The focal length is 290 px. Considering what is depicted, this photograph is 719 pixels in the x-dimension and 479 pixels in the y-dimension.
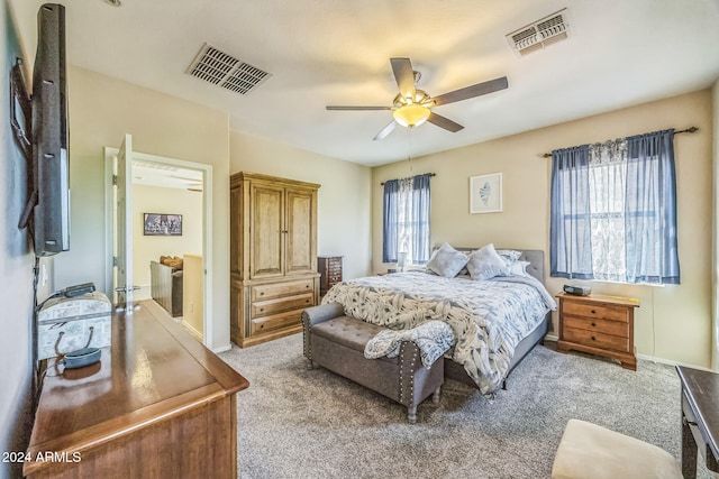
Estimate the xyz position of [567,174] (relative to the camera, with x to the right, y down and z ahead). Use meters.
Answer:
(2.69, -0.84, 3.78)

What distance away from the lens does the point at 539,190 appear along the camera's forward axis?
4059mm

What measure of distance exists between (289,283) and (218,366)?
2904 mm

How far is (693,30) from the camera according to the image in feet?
6.98

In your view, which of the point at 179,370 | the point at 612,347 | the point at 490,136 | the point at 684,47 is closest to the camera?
the point at 179,370

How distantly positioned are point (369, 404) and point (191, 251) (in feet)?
24.2

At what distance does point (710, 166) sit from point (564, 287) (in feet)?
5.86

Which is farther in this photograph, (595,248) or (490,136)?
(490,136)

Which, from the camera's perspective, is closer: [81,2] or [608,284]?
[81,2]

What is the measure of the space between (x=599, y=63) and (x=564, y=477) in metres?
3.08

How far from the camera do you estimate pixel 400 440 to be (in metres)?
1.98

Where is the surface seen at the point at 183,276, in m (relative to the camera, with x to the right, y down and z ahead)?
(-2.70, 0.57, 4.49)

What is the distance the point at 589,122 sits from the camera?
3.66 m

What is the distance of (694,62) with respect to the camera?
8.24ft

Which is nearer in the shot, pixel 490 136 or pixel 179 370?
pixel 179 370

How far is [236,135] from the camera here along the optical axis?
420 cm

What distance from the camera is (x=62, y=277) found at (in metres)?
2.55

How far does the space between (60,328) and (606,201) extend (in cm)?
491

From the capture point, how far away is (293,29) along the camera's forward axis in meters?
2.13

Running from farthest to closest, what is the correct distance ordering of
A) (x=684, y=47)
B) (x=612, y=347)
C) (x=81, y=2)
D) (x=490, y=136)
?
(x=490, y=136), (x=612, y=347), (x=684, y=47), (x=81, y=2)

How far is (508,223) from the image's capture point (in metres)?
4.34

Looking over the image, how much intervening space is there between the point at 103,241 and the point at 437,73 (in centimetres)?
346

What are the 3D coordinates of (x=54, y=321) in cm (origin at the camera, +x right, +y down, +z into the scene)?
(-134, 36, 129)
